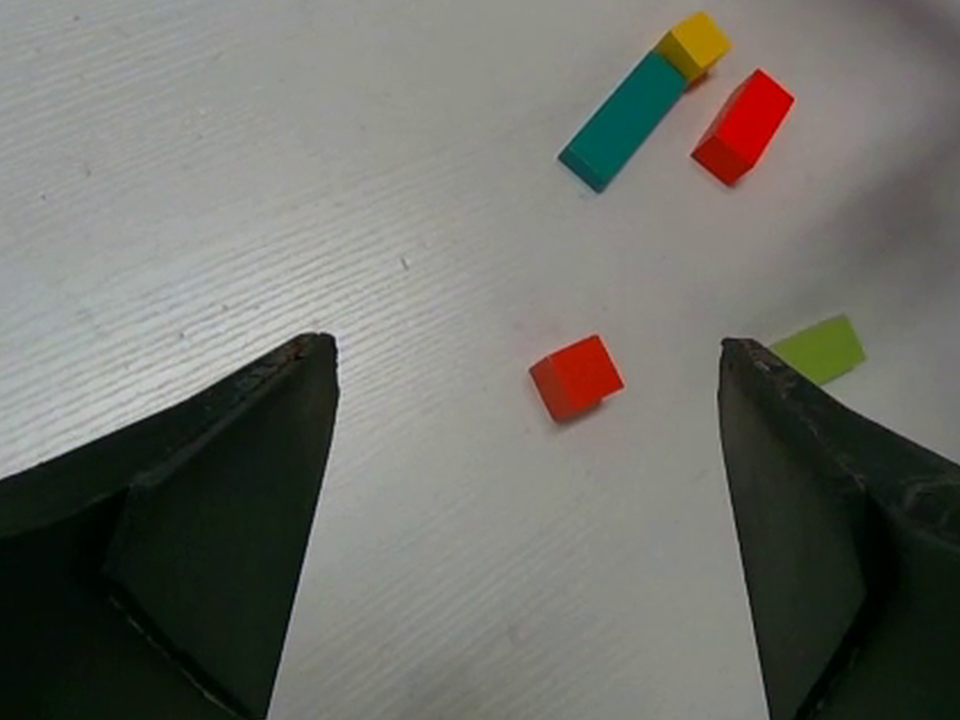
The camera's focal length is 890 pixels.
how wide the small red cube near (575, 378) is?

3.1 cm

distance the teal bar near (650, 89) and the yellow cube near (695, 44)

3.2 cm

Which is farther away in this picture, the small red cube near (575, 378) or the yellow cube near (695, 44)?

the yellow cube

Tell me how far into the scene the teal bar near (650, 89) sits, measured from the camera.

42.6 cm

